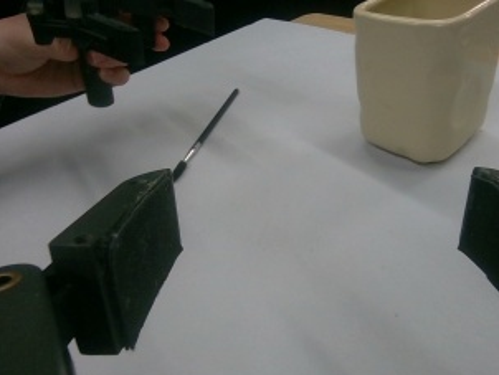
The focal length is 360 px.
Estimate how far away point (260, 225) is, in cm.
26.2
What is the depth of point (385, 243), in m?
0.229
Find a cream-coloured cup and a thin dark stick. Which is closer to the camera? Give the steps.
Cream-coloured cup: pixel (428, 40), depth ~ 21.1 cm
Thin dark stick: pixel (192, 152), depth ~ 34.8 cm
Comparison: 21.1 < 34.8
Closer: cream-coloured cup
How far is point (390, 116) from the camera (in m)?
0.265
